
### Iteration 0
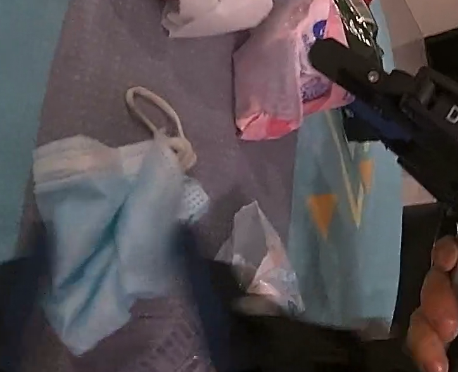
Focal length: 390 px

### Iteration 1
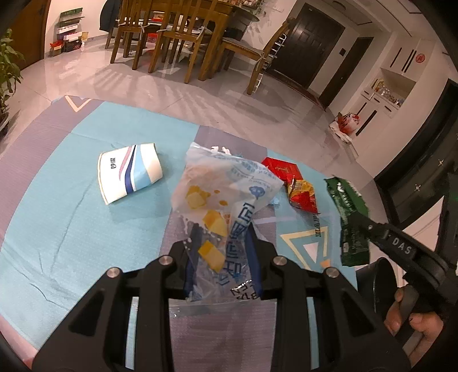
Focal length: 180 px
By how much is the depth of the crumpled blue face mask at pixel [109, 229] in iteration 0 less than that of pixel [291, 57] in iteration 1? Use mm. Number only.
2958
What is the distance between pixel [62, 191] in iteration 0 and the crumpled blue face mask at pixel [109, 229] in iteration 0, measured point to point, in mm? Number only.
21
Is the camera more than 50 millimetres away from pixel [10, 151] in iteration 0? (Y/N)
Y
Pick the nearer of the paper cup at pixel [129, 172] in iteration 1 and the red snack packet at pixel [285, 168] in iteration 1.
paper cup
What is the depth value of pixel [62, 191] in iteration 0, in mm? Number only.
123
